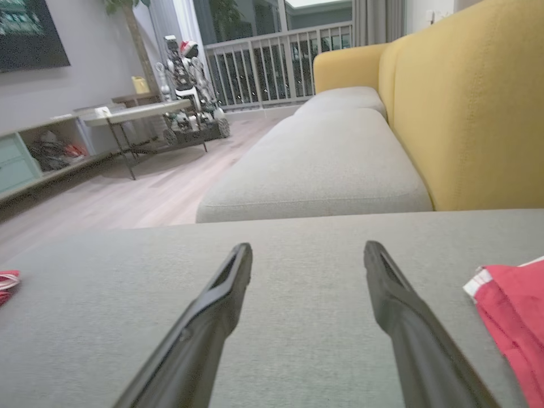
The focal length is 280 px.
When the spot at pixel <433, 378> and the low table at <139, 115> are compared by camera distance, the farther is the low table at <139, 115>.
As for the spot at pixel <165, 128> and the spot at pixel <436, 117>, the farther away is the spot at pixel <165, 128>.
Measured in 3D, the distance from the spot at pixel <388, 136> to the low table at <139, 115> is 1.9 metres.
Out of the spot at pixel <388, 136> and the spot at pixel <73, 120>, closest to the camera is the spot at pixel <388, 136>.
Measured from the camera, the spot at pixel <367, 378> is 0.2 metres away.
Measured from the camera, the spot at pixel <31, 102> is 2.4 metres away.
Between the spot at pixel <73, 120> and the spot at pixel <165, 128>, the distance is 0.9 metres.
